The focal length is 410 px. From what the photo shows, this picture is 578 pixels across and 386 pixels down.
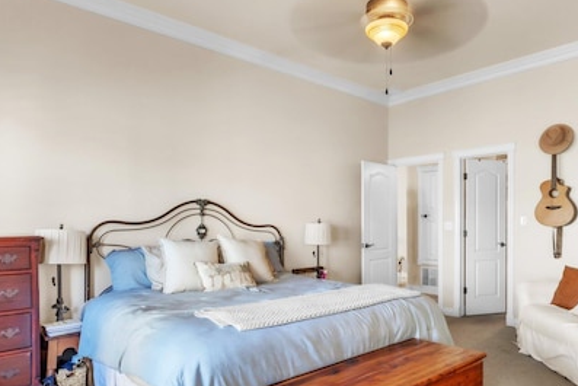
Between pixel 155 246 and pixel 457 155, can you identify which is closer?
pixel 155 246

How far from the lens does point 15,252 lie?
2.81 m

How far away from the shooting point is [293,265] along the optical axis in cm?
478

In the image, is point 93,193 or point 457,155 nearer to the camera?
point 93,193

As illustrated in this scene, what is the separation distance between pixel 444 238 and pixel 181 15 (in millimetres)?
3835

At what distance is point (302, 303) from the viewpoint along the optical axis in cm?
255

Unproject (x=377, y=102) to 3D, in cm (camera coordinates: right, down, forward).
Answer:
(127, -125, 575)

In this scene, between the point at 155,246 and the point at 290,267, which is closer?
the point at 155,246

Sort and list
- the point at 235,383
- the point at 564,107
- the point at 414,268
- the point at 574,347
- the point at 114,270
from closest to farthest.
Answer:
1. the point at 235,383
2. the point at 574,347
3. the point at 114,270
4. the point at 564,107
5. the point at 414,268

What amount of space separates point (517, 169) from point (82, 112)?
4271 millimetres

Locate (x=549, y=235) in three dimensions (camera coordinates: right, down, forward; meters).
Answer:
(2.79, 0.45, 4.06)

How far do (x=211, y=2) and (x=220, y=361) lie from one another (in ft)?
9.51

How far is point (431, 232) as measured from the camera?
689 centimetres

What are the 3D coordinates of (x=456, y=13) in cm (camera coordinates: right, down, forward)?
(143, -151, 345)

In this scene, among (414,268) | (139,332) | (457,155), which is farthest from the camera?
(414,268)

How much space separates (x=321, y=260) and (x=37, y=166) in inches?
117

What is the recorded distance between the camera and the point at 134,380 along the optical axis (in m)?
2.35

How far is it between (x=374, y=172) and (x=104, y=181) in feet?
10.4

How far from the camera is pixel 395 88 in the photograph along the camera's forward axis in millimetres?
5484

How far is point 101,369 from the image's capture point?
288 centimetres

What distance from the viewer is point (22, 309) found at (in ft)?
9.20

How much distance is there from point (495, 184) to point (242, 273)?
3.68 metres

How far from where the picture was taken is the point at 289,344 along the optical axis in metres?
2.09
